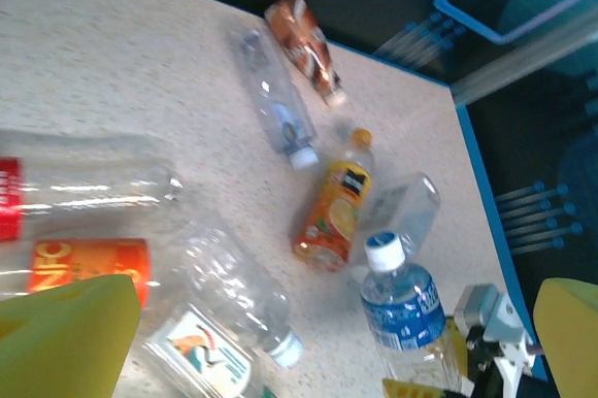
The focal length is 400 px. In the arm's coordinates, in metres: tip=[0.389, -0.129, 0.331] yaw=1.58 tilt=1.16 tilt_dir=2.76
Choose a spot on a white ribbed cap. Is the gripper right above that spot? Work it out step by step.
White ribbed cap: pixel (384, 247)
Where the gripper would land: (64, 355)
Gap right in the picture ≈ 0.173 m
Gap up in the picture ≈ 0.079 m
Picture right, in the arm's axes = (cos(yaw), sin(yaw)) = (cos(1.58), sin(1.58)) = (-0.009, 1.000)
Picture up, in the arm's axes = (-sin(yaw), cos(yaw)) = (-1.000, -0.009)
Move = gap right × picture right + gap up × picture up = 0.173 × (-0.009, 1.000) + 0.079 × (-1.000, -0.009) = (-0.081, 0.172) m
Goal = tip + move = (0.389, -0.129) + (-0.081, 0.172) = (0.308, 0.043) m
Length of the move = √((-0.081)² + 0.172²) = 0.190 m
Lined up (within 0.02 m)? 0.190 ≥ 0.02, so no
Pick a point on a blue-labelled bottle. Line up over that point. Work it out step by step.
Blue-labelled bottle: pixel (402, 304)
Where the gripper would land: (64, 355)
Gap right in the picture ≈ 0.193 m
Gap up in the picture ≈ 0.039 m
Picture right, in the arm's axes = (cos(yaw), sin(yaw)) = (cos(1.58), sin(1.58)) = (-0.009, 1.000)
Picture up, in the arm's axes = (-sin(yaw), cos(yaw)) = (-1.000, -0.009)
Move = gap right × picture right + gap up × picture up = 0.193 × (-0.009, 1.000) + 0.039 × (-1.000, -0.009) = (-0.041, 0.193) m
Goal = tip + move = (0.389, -0.129) + (-0.041, 0.193) = (0.348, 0.064) m
Length of the move = √((-0.041)² + 0.193²) = 0.197 m
Lined up already (within 0.02 m)? 0.197 ≥ 0.02, so no
